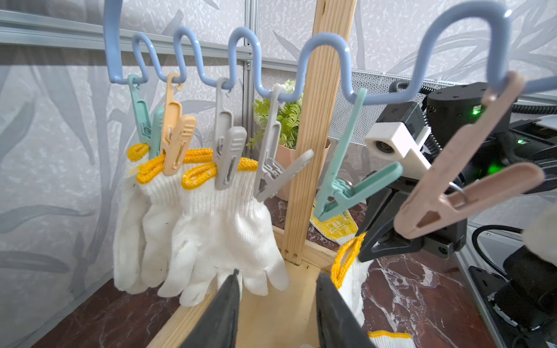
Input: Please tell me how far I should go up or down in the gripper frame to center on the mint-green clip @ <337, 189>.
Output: The up/down offset of the mint-green clip @ <337, 189> from the tool axis, in the gripper's own frame, is 0.022 metres up.
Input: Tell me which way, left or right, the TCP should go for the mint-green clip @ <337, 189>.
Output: Compared with the jaws, the mint-green clip @ <337, 189> is off to the right.
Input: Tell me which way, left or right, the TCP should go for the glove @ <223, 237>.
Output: Compared with the jaws, the glove @ <223, 237> is off to the left.
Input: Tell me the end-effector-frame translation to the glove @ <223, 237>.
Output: Measured from the fingertips in the gripper's own frame, the glove @ <223, 237> lies 0.056 metres left, 0.059 metres down and 0.090 metres forward.
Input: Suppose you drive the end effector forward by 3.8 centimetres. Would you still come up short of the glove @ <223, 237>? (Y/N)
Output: Y
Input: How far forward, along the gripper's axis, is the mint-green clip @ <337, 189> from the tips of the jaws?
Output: Only counting the approach direction, the mint-green clip @ <337, 189> is forward of the fingertip plane by 0.046 metres.
